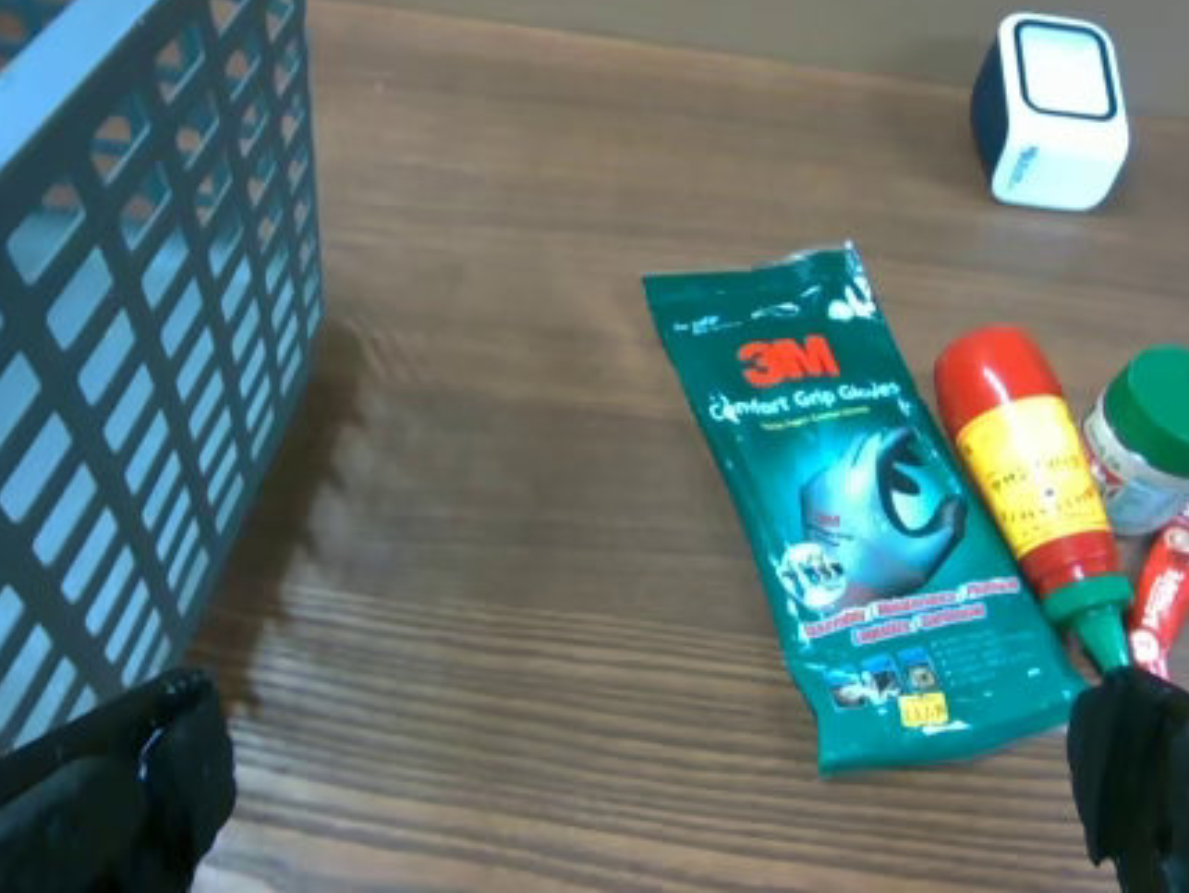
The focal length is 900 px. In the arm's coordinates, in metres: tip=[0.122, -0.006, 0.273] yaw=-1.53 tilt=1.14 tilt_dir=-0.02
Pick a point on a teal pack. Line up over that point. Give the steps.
Teal pack: pixel (924, 653)
Spot straight below the gripper: below the picture
Offset right in the picture ≈ 0.148 m
Offset up in the picture ≈ 0.126 m
Picture right, in the arm's axes = (cos(yaw), sin(yaw)) = (cos(-1.53), sin(-1.53)) = (0.041, -0.999)
Picture up, in the arm's axes = (-sin(yaw), cos(yaw)) = (0.999, 0.041)
Move = offset right × picture right + offset up × picture up = 0.148 × (0.041, -0.999) + 0.126 × (0.999, 0.041) = (0.132, -0.143) m
Target = tip + move = (0.122, -0.006) + (0.132, -0.143) = (0.254, -0.149) m
Distance to move = √(0.132² + (-0.143)²) = 0.195 m
Lined up to begin with (within 0.02 m)? 0.195 ≥ 0.02, so no
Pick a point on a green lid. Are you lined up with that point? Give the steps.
Green lid: pixel (1182, 411)
Spot straight below the gripper: below the picture
Offset right in the picture ≈ 0.274 m
Offset up in the picture ≈ 0.228 m
Picture right, in the arm's axes = (cos(yaw), sin(yaw)) = (cos(-1.53), sin(-1.53)) = (0.041, -0.999)
Picture up, in the arm's axes = (-sin(yaw), cos(yaw)) = (0.999, 0.041)
Move = offset right × picture right + offset up × picture up = 0.274 × (0.041, -0.999) + 0.228 × (0.999, 0.041) = (0.239, -0.264) m
Target = tip + move = (0.122, -0.006) + (0.239, -0.264) = (0.361, -0.270) m
Distance to move = √(0.239² + (-0.264)²) = 0.356 m
Lined up (within 0.02 m)? 0.356 ≥ 0.02, so no
